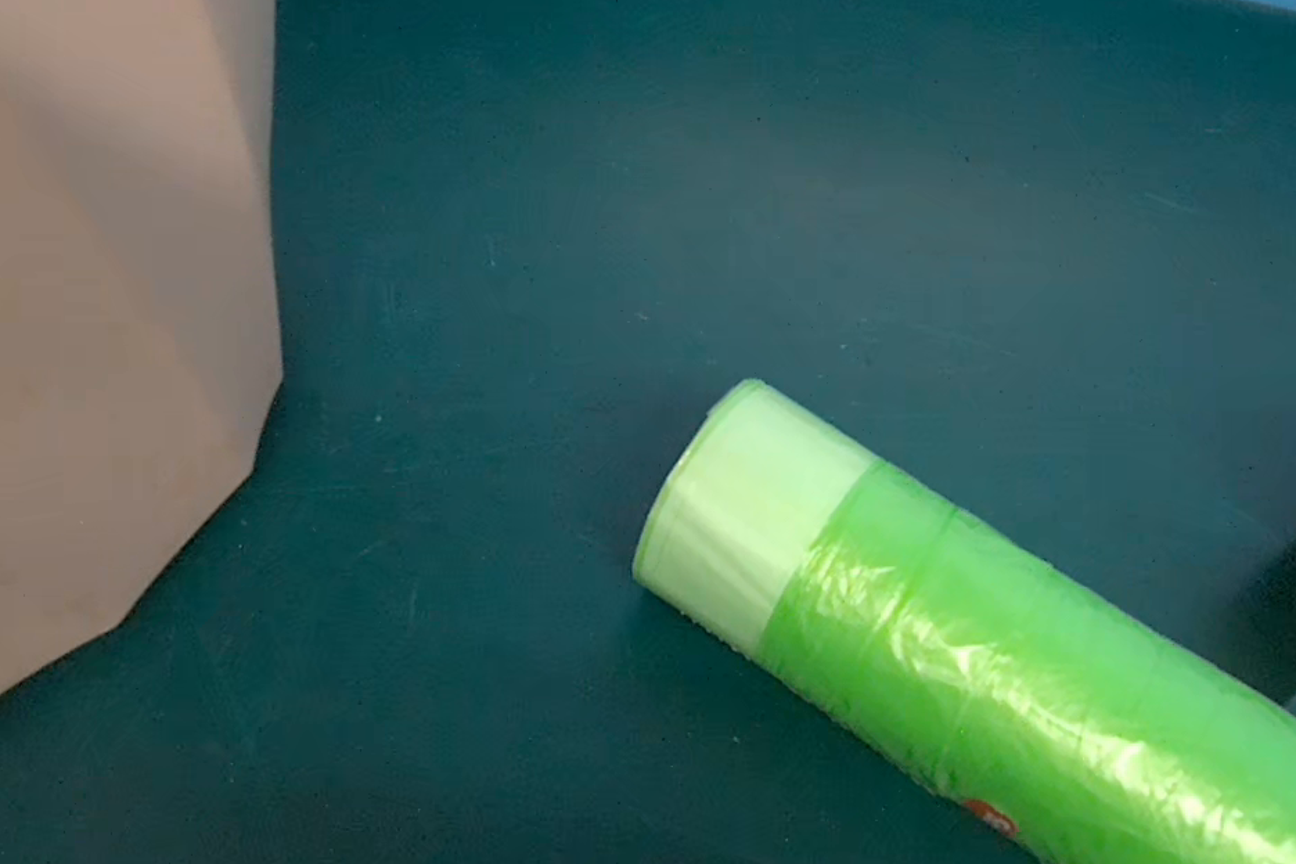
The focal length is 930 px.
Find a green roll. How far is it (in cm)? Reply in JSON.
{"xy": [1260, 853], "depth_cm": 13.7}
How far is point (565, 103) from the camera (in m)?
0.26
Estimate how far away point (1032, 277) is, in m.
0.25
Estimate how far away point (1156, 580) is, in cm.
20.0
